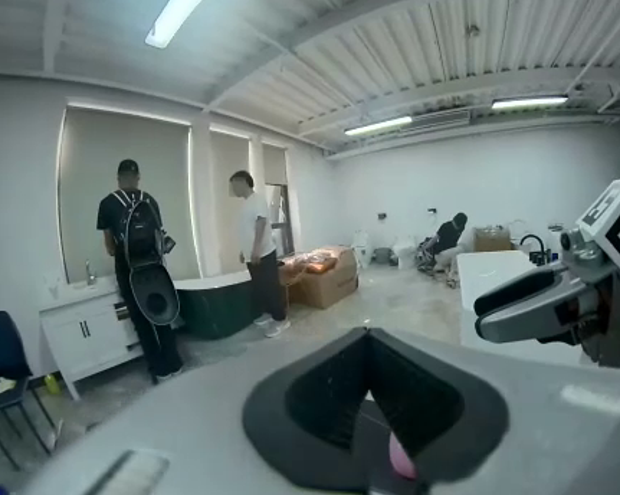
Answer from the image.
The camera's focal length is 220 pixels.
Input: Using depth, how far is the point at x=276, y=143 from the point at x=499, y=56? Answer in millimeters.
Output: Roughly 3615 millimeters
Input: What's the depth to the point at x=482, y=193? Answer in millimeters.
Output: Roughly 3056 millimeters
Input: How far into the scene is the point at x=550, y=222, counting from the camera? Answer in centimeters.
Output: Roughly 236.1 centimeters
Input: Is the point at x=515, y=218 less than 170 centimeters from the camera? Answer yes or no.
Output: No
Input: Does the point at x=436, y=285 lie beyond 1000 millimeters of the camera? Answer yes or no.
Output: Yes
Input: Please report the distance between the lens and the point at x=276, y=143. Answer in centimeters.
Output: Roughly 367.2 centimeters
